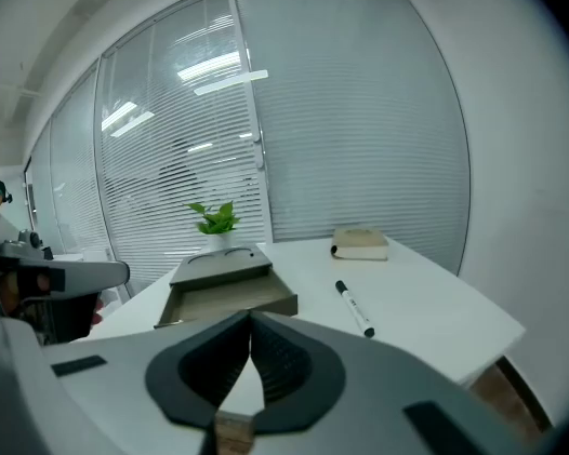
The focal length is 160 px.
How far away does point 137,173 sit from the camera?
2.114 ft

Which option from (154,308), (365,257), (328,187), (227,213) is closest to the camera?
(154,308)

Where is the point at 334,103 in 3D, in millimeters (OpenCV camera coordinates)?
(226, -516, 593)

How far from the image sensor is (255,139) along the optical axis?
1.996 feet

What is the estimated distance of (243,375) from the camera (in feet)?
0.50

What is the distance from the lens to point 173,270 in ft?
1.51

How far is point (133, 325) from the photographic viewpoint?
0.665 ft

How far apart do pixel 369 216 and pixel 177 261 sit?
967mm

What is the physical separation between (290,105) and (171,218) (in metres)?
0.77

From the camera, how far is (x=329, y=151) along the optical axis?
0.64 meters

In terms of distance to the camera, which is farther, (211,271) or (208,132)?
(208,132)

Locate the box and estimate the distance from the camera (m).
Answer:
(225, 294), 0.326 m

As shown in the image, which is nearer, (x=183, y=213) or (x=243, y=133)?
(x=243, y=133)

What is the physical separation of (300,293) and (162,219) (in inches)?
30.63

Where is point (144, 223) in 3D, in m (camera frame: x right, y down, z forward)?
(-0.770, -0.031, 0.704)

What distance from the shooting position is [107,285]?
9.9 centimetres

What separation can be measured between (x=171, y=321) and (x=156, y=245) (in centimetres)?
71.4

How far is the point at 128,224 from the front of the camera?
704mm
